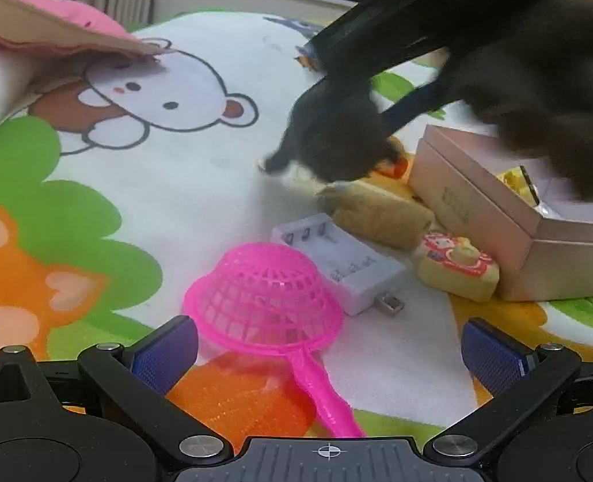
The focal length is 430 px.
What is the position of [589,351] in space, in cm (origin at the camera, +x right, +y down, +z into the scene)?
(18.9, 7.5, 22.7)

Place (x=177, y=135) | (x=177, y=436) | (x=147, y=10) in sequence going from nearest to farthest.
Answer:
(x=177, y=436), (x=177, y=135), (x=147, y=10)

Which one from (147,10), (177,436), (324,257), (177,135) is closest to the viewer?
(177,436)

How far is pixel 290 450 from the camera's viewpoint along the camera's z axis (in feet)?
0.21

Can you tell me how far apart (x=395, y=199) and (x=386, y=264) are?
0.09 metres

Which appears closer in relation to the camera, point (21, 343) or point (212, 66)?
point (21, 343)

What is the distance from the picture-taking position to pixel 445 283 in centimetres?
26.5

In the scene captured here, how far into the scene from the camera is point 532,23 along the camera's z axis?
0.510 feet

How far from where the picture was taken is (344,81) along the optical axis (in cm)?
21.4

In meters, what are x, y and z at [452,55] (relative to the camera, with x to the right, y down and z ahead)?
(0.081, -0.097, 0.200)

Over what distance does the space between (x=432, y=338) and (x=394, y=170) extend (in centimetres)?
24.5

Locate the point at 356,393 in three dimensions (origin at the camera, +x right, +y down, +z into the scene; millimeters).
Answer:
(27, 70, 188)

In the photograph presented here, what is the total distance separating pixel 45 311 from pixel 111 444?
0.508ft

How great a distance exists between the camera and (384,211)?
12.33 inches

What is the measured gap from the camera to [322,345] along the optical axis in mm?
205

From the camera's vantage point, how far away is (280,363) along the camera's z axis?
0.647ft

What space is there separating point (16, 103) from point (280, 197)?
0.26 metres

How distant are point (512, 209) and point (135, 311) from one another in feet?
0.80

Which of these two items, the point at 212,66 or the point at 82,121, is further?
the point at 212,66

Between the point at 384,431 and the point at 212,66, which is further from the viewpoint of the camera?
the point at 212,66

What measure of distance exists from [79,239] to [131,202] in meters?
0.05

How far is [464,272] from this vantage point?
0.26 metres

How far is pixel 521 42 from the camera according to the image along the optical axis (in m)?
0.16
